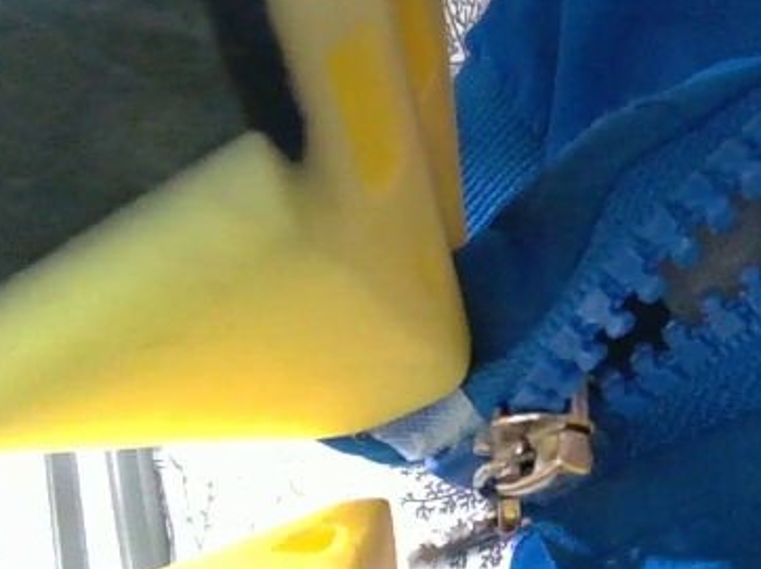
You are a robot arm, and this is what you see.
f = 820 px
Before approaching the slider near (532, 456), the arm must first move 2 mm right and 26 mm up.
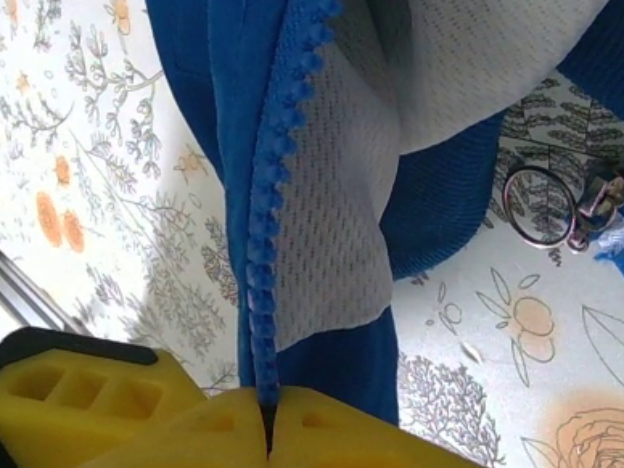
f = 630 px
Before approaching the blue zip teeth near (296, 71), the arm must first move 3 mm right and 53 mm up.
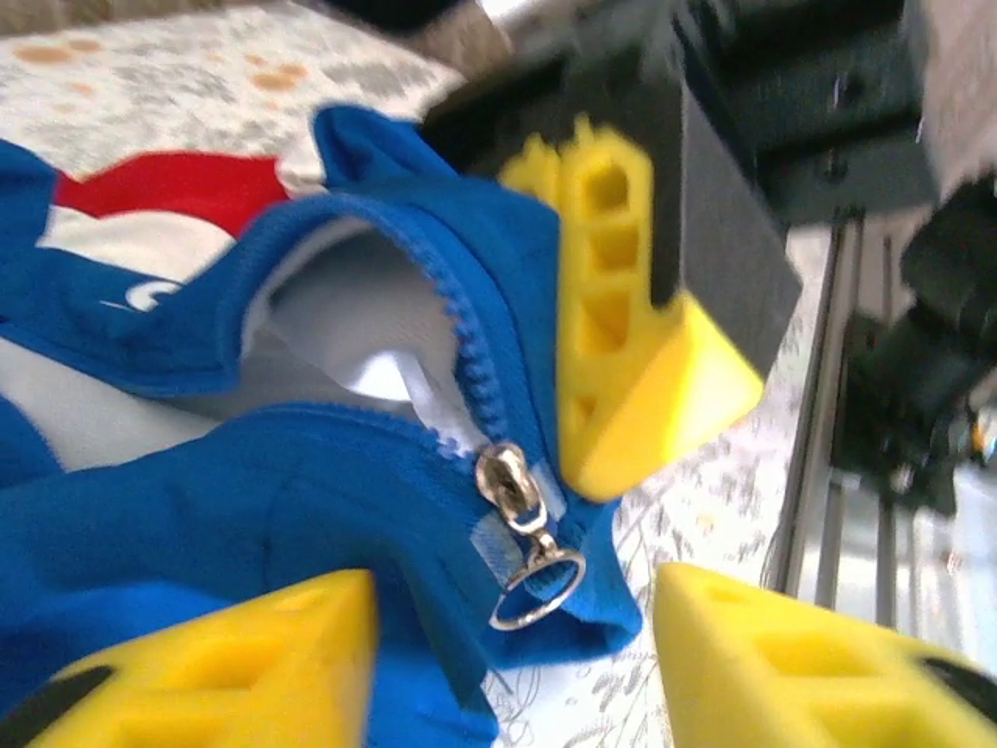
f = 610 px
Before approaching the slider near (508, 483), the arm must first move 1 mm left and 16 mm up.
